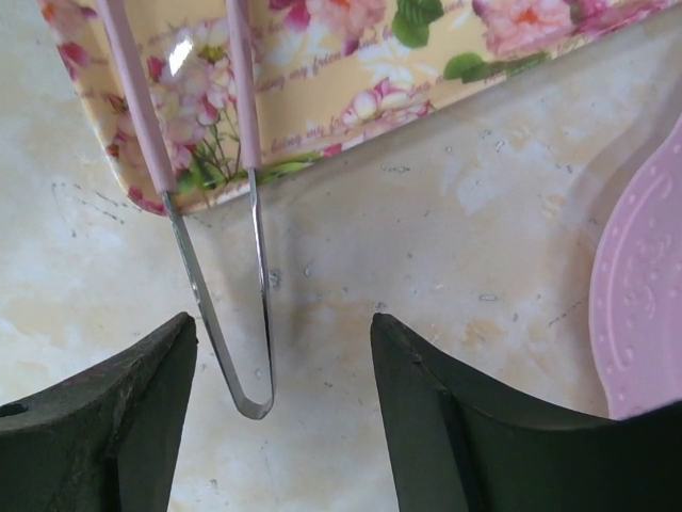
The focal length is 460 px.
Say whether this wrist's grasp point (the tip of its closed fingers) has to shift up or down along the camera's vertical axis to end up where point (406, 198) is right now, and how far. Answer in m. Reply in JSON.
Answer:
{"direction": "up", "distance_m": 0.044}

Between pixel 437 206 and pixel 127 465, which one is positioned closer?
pixel 127 465

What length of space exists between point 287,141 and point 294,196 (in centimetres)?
2.1

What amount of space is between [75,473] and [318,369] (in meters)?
0.128

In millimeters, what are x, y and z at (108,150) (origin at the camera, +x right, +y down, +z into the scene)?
(-85, -38, 161)

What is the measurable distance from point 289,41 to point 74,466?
0.160 meters

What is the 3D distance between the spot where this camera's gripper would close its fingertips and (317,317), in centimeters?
3.8

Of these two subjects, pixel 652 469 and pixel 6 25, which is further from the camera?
pixel 6 25

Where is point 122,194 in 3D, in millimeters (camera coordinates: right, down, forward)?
(-89, -25, 179)

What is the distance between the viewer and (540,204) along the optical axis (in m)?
0.185

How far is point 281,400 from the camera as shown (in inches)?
7.32

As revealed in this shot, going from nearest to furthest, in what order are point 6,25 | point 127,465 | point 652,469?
1. point 652,469
2. point 127,465
3. point 6,25

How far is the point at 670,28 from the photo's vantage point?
0.183 metres

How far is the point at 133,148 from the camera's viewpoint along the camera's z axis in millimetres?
171

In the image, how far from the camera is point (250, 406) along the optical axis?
18.5 centimetres

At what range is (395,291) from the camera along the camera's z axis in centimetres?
18.5

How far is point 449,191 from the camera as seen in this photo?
7.23 inches

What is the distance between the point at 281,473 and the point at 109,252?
0.115 m

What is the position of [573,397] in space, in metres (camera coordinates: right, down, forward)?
(0.091, 0.056, 0.189)

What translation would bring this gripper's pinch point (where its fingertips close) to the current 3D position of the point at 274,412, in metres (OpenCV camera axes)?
(-0.010, 0.042, 0.038)

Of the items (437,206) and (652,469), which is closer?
(652,469)

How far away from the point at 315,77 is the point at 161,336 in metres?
0.114

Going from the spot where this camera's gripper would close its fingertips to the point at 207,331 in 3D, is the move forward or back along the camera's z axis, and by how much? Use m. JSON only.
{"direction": "forward", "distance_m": 0.033}

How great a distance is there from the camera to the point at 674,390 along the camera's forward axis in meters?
0.185

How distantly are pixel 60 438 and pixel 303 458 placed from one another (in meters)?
0.144

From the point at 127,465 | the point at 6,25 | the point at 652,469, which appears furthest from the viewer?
the point at 6,25

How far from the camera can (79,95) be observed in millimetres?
160
